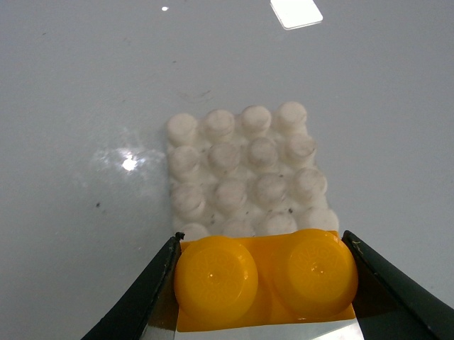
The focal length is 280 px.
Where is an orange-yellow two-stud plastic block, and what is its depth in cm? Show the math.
Pixel: (296, 278)
Edges: (174, 285), (356, 272)
Size in the image = sqrt((356 - 174)^2 + (285 - 272)^2) = 182 px
Real size: about 5.5 cm
Depth = focal length * real size / size in the image = 280 * 5.5 / 182 = 8.5 cm
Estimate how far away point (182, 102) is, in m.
0.276
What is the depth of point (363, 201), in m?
0.241
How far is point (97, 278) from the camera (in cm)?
21.3
